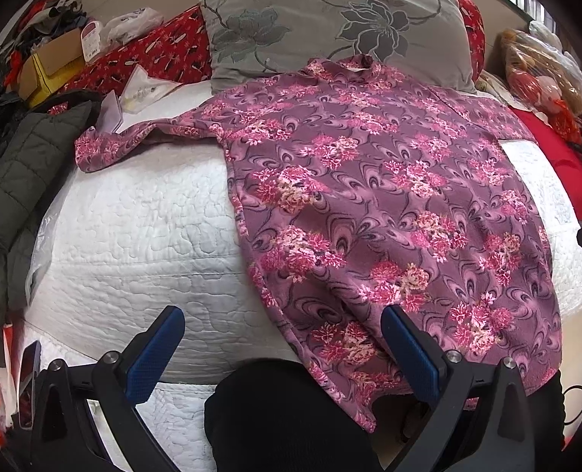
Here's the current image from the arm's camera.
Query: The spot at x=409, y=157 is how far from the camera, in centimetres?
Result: approximately 24.1 centimetres
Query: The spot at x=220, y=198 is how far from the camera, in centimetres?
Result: approximately 22.7 centimetres
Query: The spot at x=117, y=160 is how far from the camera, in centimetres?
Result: approximately 28.9 centimetres
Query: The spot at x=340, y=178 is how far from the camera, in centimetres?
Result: approximately 22.5 centimetres
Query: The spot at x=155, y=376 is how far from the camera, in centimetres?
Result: approximately 6.9 centimetres
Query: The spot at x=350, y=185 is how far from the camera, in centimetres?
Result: approximately 22.2 centimetres
